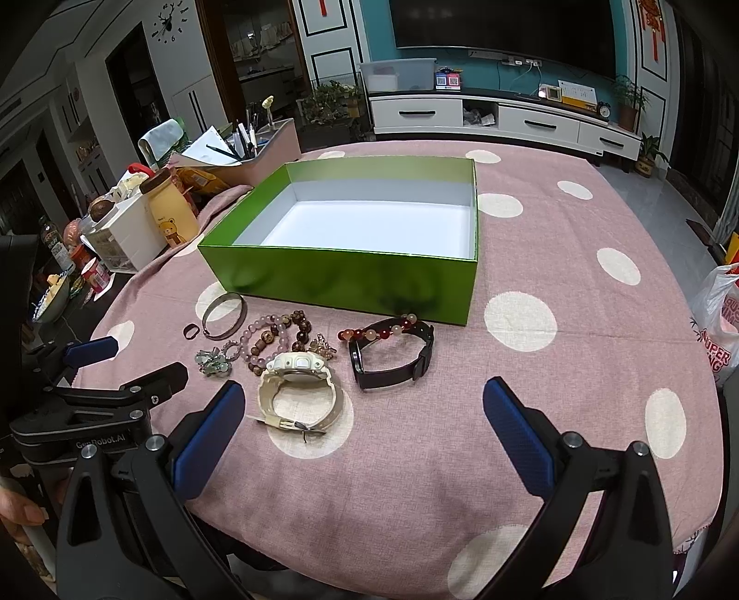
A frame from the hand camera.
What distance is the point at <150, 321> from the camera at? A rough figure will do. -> Close to 12 inches.
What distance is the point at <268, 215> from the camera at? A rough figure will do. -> Close to 15 inches.
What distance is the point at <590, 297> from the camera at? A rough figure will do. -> Close to 9 inches.
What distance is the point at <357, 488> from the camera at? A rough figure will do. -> Close to 6 inches.
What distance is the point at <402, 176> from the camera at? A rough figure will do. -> Close to 14 inches.
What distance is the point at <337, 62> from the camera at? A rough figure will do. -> Close to 61 inches.
